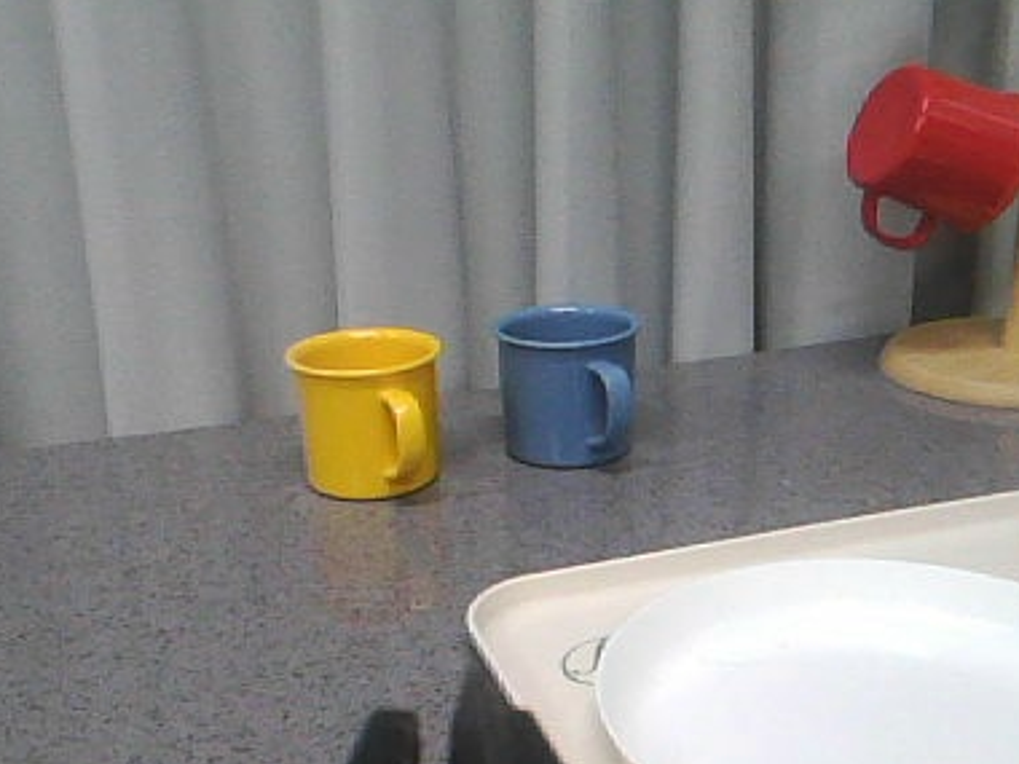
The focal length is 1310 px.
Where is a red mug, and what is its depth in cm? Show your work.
Position in the image: (942, 146)
Endpoints: (913, 247), (962, 79)
Span in the image = √((962 - 913)² + (247 - 79)²) = 175 px
Actual span ≈ 8.8 cm
Depth = focal length × actual span / span in the image = 1310 × 8.8 / 175 = 65.9 cm
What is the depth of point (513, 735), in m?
0.108
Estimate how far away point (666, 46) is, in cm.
77.4
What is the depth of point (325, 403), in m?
0.629
